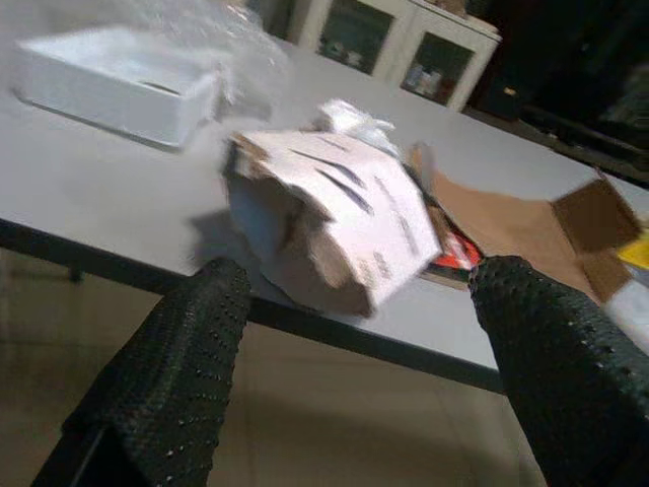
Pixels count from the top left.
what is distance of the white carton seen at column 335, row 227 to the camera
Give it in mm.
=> approx. 164 mm
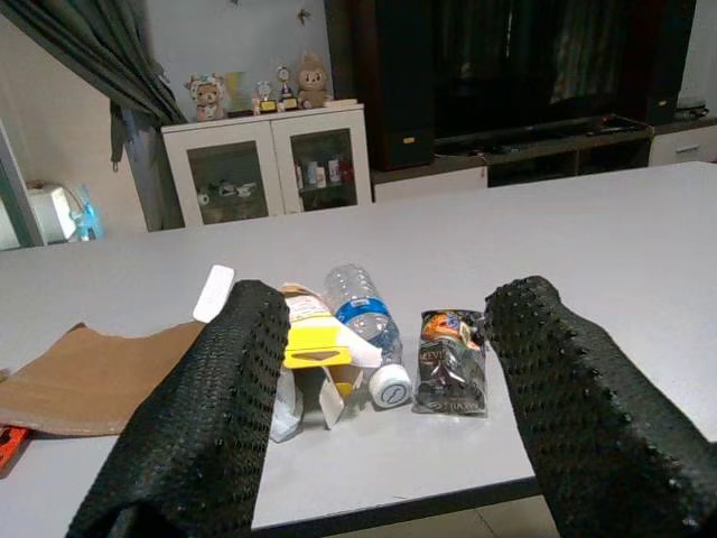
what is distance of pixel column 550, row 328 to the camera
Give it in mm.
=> approx. 80 mm
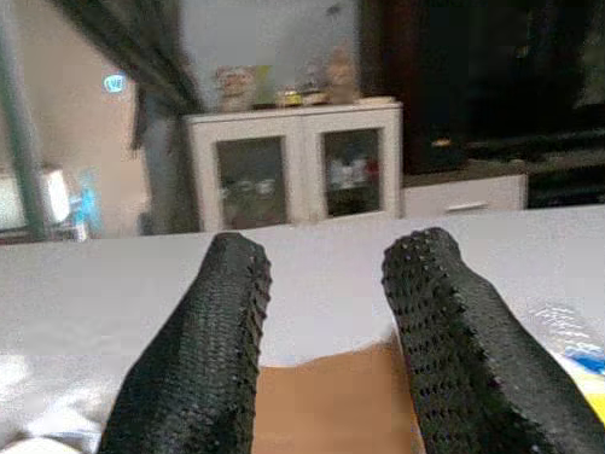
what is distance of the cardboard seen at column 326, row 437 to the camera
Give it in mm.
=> approx. 341 mm
